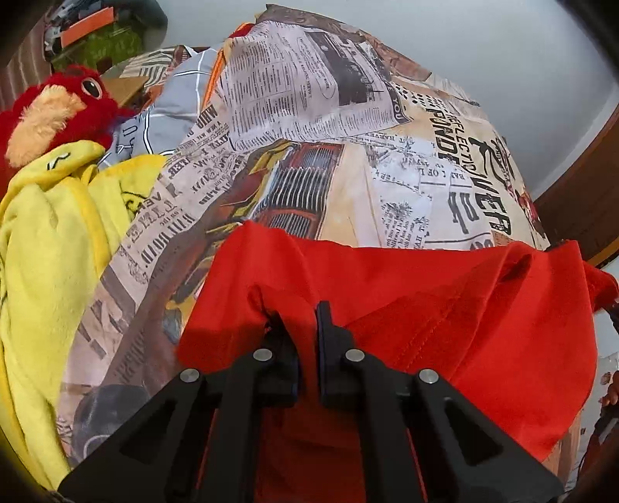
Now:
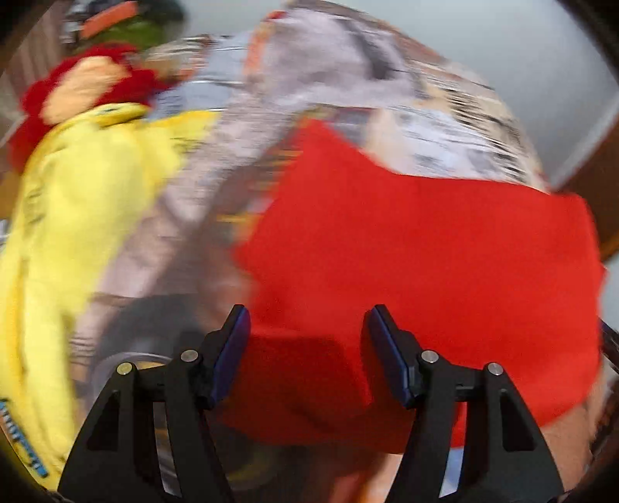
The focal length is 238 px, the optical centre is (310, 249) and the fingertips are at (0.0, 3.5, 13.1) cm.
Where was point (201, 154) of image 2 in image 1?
[150, 214]
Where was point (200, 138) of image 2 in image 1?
[152, 192]
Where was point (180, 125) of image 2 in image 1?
[133, 175]
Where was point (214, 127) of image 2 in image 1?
[165, 176]
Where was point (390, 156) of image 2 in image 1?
[356, 205]
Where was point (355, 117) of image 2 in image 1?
[322, 155]
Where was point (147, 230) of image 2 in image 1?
[99, 314]
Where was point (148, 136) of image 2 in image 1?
[101, 190]
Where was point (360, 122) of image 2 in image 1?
[327, 163]
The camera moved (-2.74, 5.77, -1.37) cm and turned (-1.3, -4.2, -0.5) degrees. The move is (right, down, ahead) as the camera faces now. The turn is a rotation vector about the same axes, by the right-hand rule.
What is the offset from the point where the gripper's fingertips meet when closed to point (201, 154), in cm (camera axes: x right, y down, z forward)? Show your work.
In image 1: (150, 214)
Lens distortion: too large to triangulate
Estimated depth ≈ 21.1 cm
Right of the camera ≈ -11.1 cm
Down from the camera ≈ -9.7 cm
Offset = (right, down, depth) − fingertips = (-11.1, -9.7, 21.1) − (0.0, 3.5, 13.1) = (-11.1, -13.2, 8.0) cm
Between the fingers? no
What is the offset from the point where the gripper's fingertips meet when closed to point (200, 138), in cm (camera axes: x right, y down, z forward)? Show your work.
In image 1: (152, 192)
Lens distortion: too large to triangulate
Estimated depth ≈ 22.2 cm
Right of the camera ≈ -12.0 cm
Down from the camera ≈ -12.2 cm
Offset = (right, down, depth) − fingertips = (-12.0, -12.2, 22.2) − (0.0, 3.5, 13.1) = (-12.0, -15.7, 9.1) cm
Between the fingers? no
